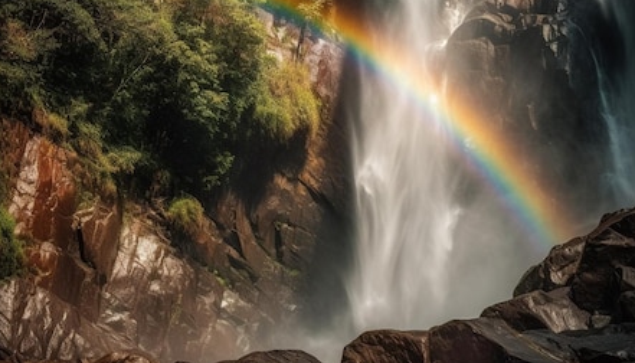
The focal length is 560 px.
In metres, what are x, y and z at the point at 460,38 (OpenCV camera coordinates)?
(6.57, -6.63, 26.12)

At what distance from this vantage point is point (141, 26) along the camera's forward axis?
13.7 meters

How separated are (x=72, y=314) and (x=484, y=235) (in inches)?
697

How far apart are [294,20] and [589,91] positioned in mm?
12549

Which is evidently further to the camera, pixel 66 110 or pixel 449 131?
pixel 449 131

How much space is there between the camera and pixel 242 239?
17356 mm

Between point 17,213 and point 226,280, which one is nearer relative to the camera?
point 17,213

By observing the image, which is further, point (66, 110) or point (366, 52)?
point (366, 52)

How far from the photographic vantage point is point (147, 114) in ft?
47.7

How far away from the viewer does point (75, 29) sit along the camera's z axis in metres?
12.7

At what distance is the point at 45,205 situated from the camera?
1144 cm

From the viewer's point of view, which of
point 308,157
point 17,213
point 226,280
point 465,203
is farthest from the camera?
point 465,203

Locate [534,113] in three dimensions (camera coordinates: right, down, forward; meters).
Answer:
(9.40, -2.97, 24.67)

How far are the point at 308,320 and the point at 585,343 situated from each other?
9.83 metres

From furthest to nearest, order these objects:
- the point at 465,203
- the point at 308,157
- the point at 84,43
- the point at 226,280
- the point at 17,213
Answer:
the point at 465,203, the point at 308,157, the point at 226,280, the point at 84,43, the point at 17,213

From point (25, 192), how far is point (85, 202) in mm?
1488

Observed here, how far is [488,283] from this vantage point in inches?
910

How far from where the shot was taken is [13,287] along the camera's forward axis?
10.2 meters

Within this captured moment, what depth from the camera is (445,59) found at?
26.2m

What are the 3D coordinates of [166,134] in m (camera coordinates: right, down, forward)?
(-4.28, -1.32, 15.54)

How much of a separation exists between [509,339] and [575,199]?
15.7 metres

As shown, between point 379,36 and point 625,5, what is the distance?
1012 cm

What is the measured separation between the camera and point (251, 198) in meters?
18.2
